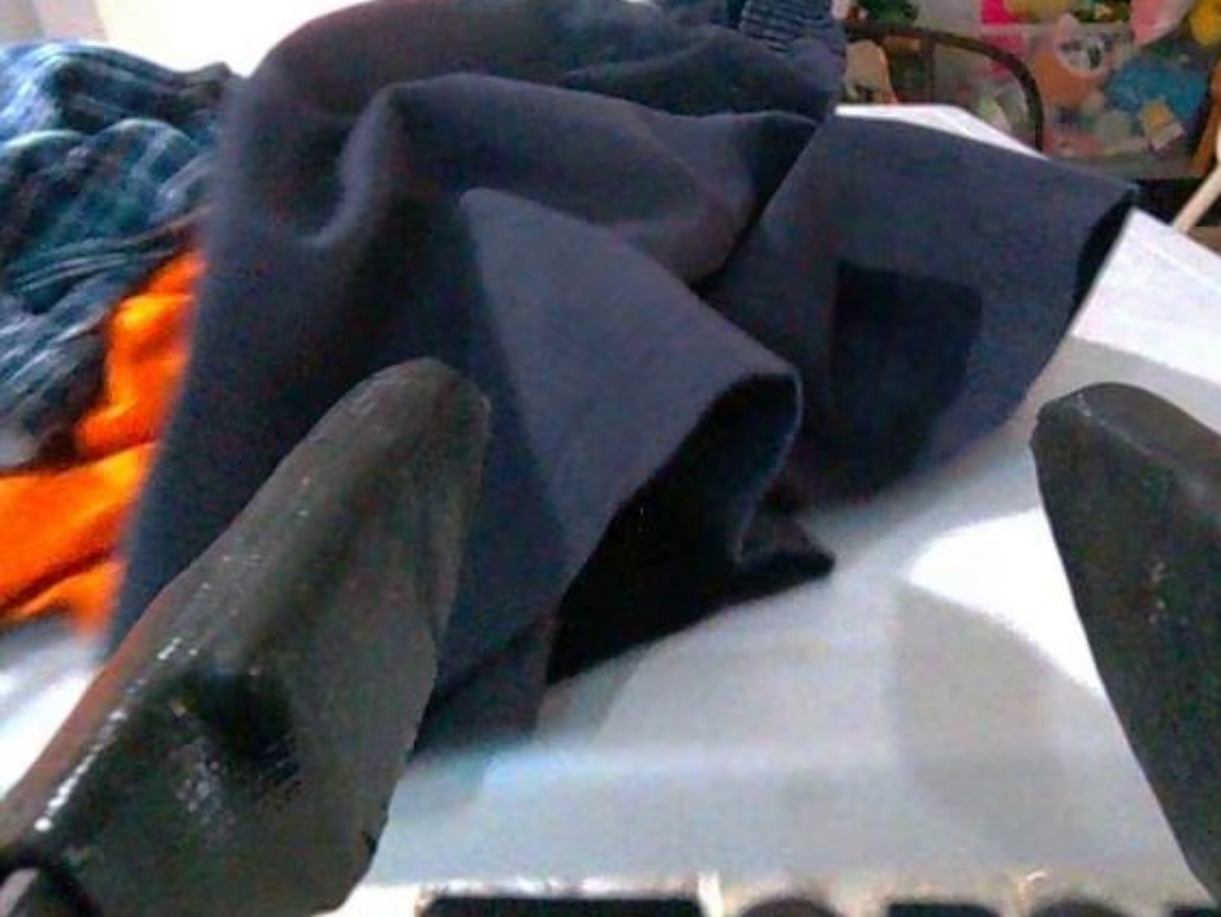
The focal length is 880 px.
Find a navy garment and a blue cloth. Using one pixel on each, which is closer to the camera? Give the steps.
Navy garment: pixel (659, 303), depth ≈ 16.4 cm
Blue cloth: pixel (108, 134), depth ≈ 28.3 cm
Compare the depths: 16.4 < 28.3
Closer to the camera: navy garment
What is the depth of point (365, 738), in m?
0.070
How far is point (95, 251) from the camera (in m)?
0.270
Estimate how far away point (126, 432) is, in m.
0.235
